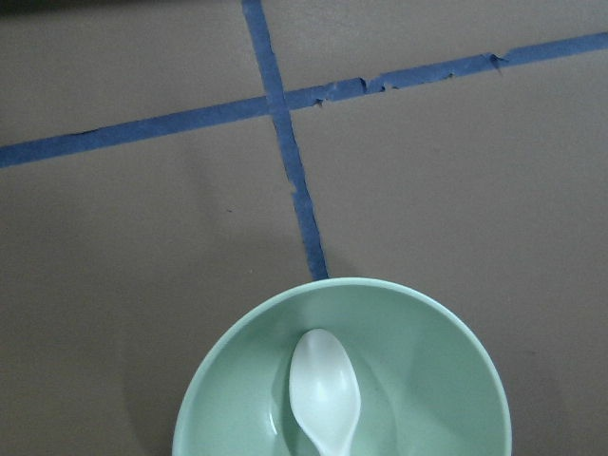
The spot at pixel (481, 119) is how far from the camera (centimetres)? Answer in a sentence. The spot at pixel (481, 119) has a depth from the camera of 24.3cm.
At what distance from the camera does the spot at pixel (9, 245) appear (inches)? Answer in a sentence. The range from the camera to the spot at pixel (9, 245) is 8.0in.
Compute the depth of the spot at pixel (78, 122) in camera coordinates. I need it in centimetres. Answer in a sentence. Relative to the camera, the spot at pixel (78, 122) sits at a depth of 20.9cm.
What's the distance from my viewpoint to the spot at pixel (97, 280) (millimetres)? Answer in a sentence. From the viewpoint of this photo, the spot at pixel (97, 280) is 208mm away.
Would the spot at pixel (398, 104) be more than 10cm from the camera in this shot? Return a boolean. True
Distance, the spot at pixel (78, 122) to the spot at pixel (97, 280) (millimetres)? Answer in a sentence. The segment joining the spot at pixel (78, 122) and the spot at pixel (97, 280) has a length of 76mm.
